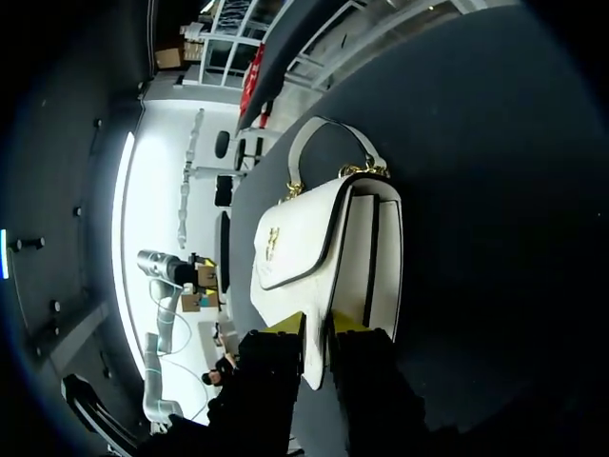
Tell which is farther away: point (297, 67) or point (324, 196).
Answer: point (297, 67)
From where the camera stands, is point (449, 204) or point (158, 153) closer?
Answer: point (449, 204)
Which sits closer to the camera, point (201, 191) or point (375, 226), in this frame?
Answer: point (375, 226)
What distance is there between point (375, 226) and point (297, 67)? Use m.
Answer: roughly 3.00 m
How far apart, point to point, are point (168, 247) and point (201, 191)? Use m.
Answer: roughly 1.02 m
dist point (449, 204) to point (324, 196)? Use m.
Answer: roughly 0.08 m
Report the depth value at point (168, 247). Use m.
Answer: roughly 2.52 m
